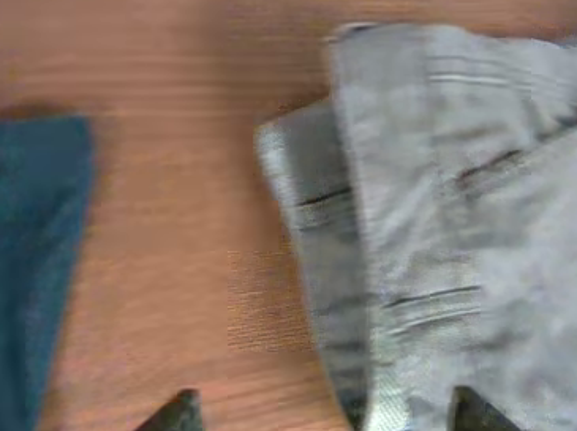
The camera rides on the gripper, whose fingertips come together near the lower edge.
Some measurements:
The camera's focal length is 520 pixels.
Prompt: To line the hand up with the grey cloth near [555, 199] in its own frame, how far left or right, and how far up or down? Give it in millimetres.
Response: The in-plane displacement from the gripper axis to the grey cloth near [555, 199] amounts to 131 millimetres to the right and 41 millimetres down.

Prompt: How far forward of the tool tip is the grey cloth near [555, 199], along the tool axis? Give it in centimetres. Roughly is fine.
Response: The forward distance from the fingertips along the gripper's pointing direction to the grey cloth near [555, 199] is 20 centimetres.

